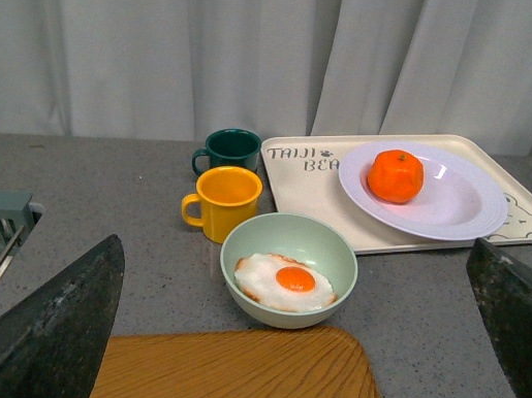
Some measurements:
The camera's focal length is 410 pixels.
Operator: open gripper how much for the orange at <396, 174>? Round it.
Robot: 7 centimetres
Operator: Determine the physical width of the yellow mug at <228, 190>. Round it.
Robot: 7 centimetres
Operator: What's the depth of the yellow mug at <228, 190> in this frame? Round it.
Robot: 51 centimetres
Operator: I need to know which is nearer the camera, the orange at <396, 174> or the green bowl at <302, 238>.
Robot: the green bowl
